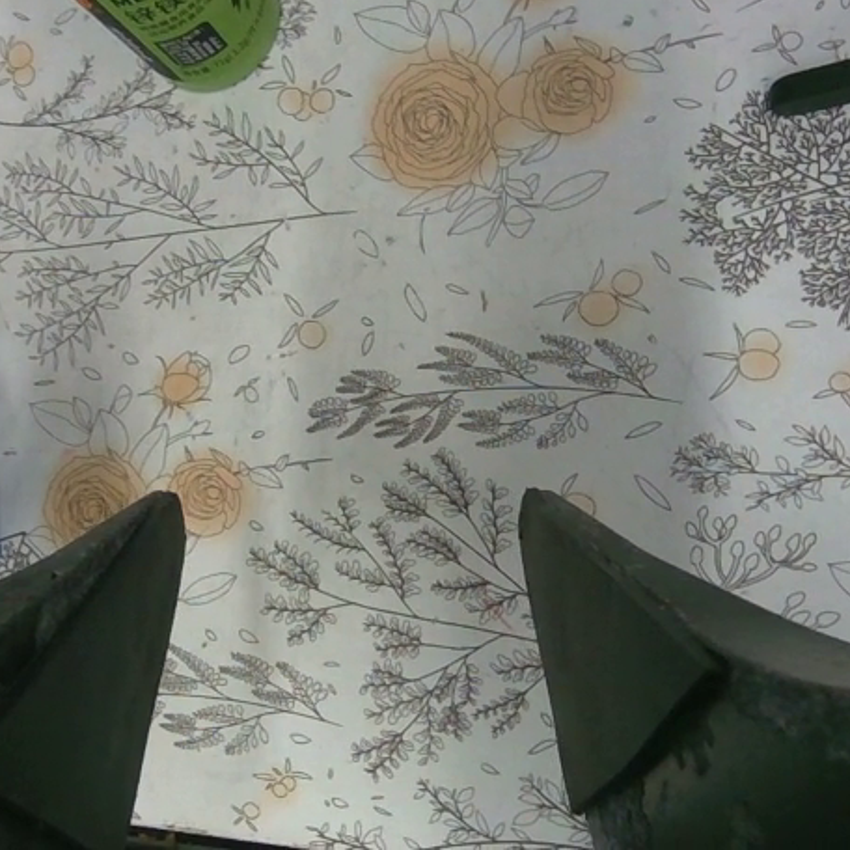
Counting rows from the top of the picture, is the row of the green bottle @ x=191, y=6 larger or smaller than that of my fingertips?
Smaller
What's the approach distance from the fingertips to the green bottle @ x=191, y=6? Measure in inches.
Approximately 5.8 in
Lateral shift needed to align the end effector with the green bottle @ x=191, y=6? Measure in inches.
Left: 1.8 in
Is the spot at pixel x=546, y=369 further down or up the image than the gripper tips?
Up
